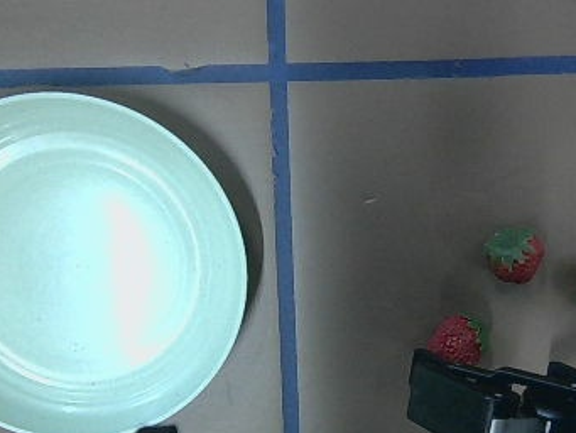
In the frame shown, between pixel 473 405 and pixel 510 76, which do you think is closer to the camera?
pixel 473 405

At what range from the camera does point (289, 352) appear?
0.470 meters

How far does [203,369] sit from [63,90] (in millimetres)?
173

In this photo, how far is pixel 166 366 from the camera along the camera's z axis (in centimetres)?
46.6

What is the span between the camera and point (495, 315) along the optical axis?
459 mm

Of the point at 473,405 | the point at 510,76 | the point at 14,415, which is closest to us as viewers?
the point at 473,405

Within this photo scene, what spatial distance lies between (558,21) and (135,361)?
30.8cm

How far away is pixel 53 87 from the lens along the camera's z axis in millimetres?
449

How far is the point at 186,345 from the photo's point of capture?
1.520 feet

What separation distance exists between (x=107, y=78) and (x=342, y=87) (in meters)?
0.128

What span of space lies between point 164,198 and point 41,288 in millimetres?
90

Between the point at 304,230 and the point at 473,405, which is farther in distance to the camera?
the point at 304,230

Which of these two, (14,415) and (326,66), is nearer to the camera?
(326,66)

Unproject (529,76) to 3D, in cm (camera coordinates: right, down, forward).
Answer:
(13.4, -7.8, 43.3)

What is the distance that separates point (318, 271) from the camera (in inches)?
18.11

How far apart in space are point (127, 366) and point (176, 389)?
3.3 centimetres

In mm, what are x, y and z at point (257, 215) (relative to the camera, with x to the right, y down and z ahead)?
(-17, 0, 456)

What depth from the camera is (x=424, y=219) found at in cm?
45.1

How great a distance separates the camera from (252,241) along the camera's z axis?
1.504 ft

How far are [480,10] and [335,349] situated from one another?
0.689 feet

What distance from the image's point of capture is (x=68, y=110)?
1.438ft

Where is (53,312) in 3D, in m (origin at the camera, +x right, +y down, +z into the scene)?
(-0.135, 0.056, 0.469)

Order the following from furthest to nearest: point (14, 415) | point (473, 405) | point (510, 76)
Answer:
point (14, 415) > point (510, 76) > point (473, 405)
